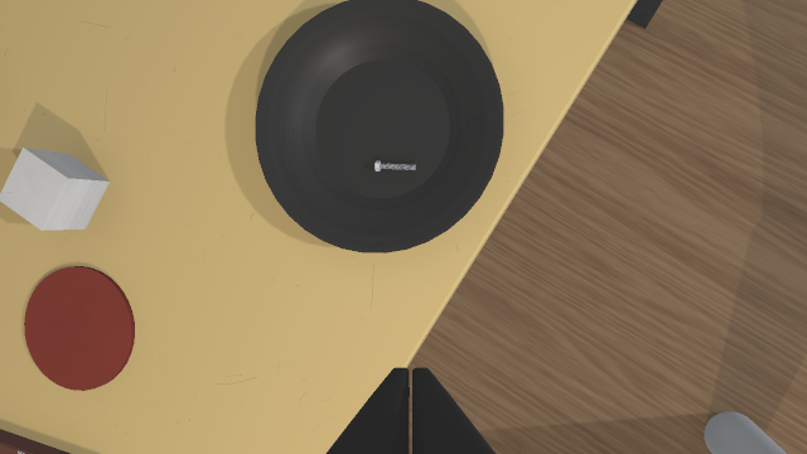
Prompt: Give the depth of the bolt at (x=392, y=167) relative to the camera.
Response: 16.0 inches

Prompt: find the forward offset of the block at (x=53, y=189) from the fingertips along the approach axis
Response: 11.6 inches

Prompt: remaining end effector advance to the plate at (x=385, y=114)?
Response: 11.7 inches

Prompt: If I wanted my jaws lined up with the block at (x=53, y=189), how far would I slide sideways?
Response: 9.9 inches to the left

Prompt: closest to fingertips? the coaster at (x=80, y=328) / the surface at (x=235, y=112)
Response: the surface at (x=235, y=112)

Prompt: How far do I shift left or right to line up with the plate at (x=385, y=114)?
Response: 0.7 inches to the left

